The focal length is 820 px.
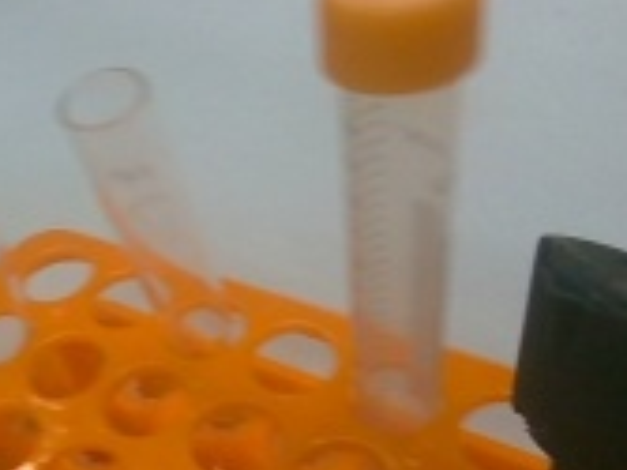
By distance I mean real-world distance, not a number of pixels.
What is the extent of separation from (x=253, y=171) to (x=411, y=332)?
169 mm

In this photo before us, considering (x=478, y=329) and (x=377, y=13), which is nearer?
(x=377, y=13)

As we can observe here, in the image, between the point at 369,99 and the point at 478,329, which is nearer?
the point at 369,99

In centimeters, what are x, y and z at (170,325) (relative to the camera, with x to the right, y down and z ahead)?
(-3.0, 1.9, 16.7)

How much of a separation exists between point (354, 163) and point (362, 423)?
5.7 centimetres

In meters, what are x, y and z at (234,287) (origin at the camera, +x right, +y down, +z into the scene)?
(-0.018, 0.012, 0.188)

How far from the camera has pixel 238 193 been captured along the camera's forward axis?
0.293 metres

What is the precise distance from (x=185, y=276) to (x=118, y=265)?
4.7cm

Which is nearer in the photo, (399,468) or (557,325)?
(557,325)

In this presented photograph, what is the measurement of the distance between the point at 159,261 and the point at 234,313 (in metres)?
0.032

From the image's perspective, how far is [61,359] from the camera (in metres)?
0.178

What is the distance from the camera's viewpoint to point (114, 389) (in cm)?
16.7

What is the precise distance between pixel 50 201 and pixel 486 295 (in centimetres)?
16.3

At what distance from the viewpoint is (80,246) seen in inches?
8.03

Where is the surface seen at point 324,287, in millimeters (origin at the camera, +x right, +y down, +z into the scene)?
(3, 16, 253)

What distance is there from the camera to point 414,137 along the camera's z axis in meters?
0.116

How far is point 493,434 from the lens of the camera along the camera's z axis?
0.157m

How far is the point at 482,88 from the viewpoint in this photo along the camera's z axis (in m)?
0.326

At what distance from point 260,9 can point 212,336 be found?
26.1 centimetres

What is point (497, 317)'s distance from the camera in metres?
0.237

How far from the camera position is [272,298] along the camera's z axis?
0.606ft

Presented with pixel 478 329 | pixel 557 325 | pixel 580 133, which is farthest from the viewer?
pixel 580 133

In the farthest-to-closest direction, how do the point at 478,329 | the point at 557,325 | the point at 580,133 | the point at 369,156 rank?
1. the point at 580,133
2. the point at 478,329
3. the point at 369,156
4. the point at 557,325
